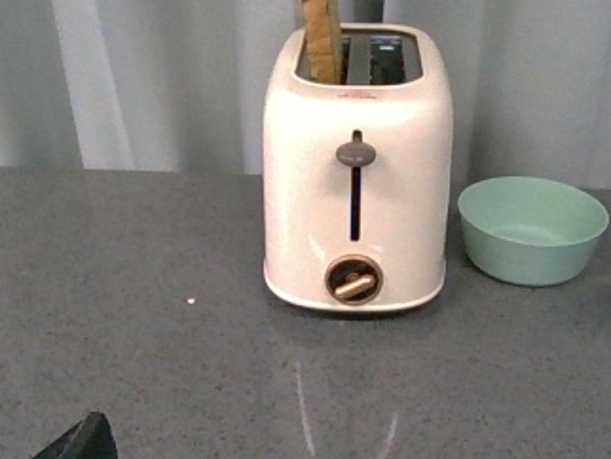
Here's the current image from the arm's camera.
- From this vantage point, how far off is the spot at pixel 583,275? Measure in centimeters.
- Approx. 60.4 centimeters
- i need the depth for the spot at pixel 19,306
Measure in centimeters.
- Approx. 58.0 centimeters
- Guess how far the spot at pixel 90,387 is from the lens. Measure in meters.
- Approx. 0.491 meters
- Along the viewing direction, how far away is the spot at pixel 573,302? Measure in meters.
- Approx. 0.570 meters
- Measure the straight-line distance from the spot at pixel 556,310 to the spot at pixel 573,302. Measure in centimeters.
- Approx. 2.0 centimeters
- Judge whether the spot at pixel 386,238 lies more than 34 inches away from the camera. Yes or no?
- No
